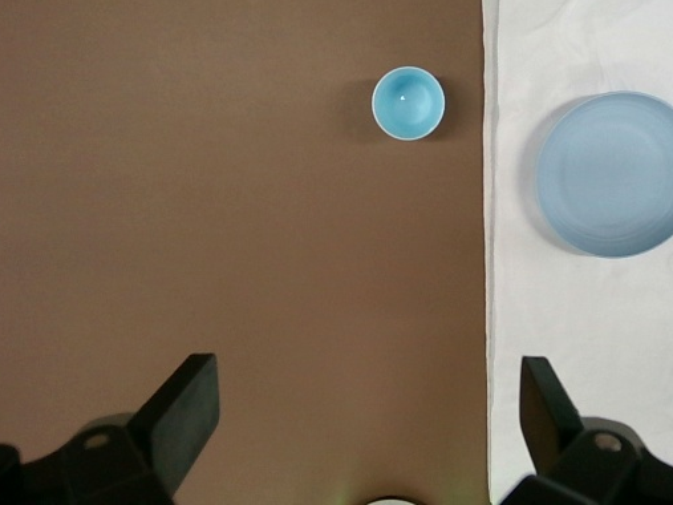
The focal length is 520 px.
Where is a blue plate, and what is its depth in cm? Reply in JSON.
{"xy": [619, 176], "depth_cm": 61.9}
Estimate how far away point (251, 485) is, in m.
0.702
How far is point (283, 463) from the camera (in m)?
0.694
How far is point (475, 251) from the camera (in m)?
0.643
